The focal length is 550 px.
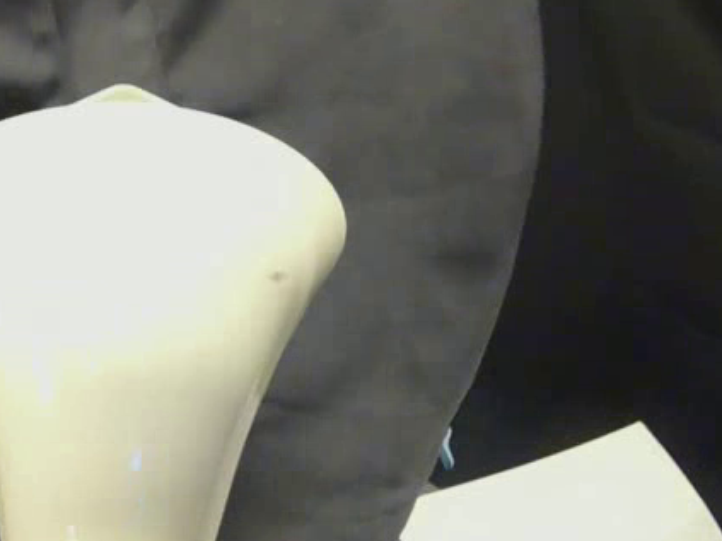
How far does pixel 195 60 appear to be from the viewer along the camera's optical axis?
20.6cm

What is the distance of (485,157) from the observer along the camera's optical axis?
0.274 meters

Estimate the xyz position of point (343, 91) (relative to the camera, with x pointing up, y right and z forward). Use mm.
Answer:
(92, -1, 241)

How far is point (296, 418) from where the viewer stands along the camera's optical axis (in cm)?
27.1

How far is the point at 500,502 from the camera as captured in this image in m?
0.735

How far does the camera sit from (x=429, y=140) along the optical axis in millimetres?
263

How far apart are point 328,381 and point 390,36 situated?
19.3 cm

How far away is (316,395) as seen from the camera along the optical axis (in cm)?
27.2

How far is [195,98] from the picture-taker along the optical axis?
21.0cm

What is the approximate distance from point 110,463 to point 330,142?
0.192m

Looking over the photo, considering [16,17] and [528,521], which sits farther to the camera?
[528,521]

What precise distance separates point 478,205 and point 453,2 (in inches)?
4.59

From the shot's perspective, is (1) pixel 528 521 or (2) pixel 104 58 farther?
(1) pixel 528 521

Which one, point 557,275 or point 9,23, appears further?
point 557,275

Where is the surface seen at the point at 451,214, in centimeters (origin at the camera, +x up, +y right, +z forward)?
(3.2, 4.8, 27.6)

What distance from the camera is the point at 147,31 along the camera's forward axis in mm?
190

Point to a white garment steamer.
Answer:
(113, 389)

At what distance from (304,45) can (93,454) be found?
0.687ft
